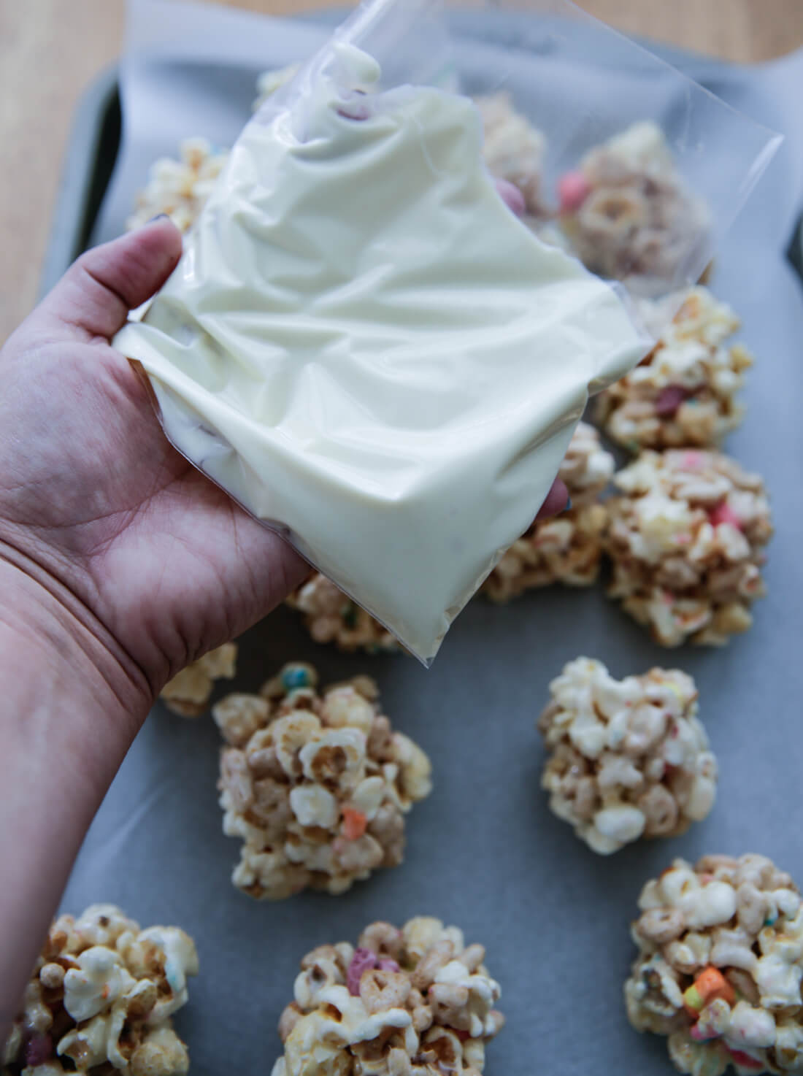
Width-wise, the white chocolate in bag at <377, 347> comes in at 0.137 meters.
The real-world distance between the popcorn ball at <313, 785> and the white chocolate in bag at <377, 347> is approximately 0.134 meters.
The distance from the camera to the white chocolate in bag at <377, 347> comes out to 0.369 meters.
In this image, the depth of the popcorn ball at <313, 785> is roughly 0.379 meters.
